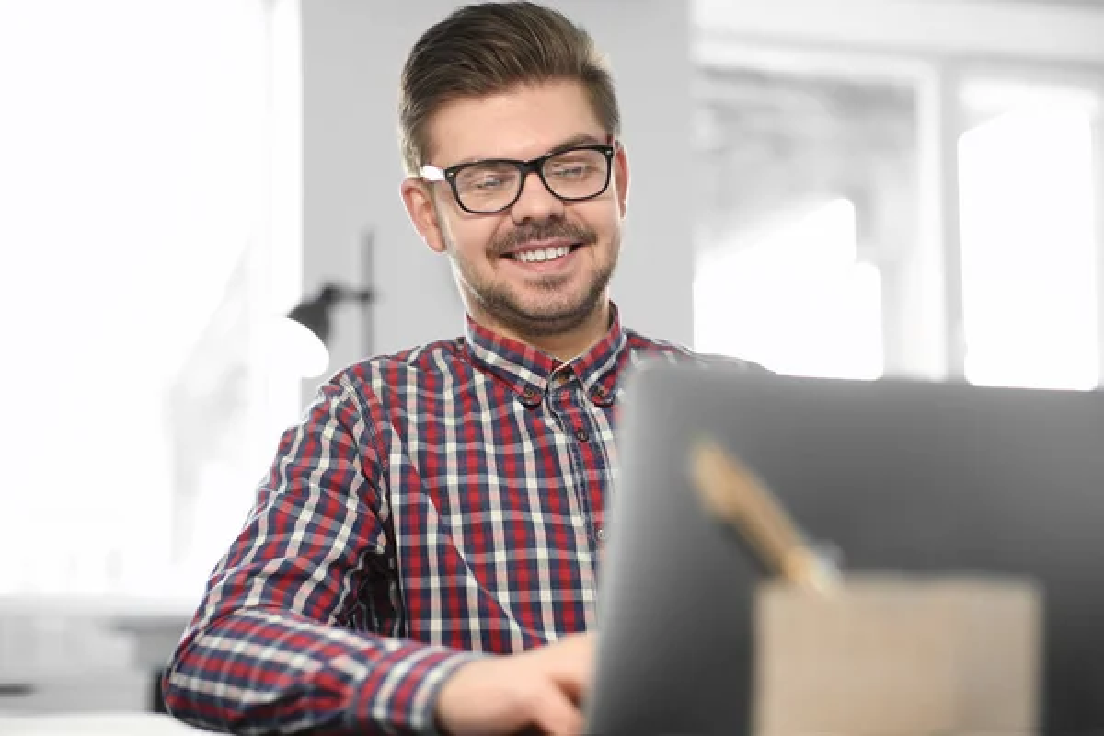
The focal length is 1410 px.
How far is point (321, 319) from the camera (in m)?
2.975
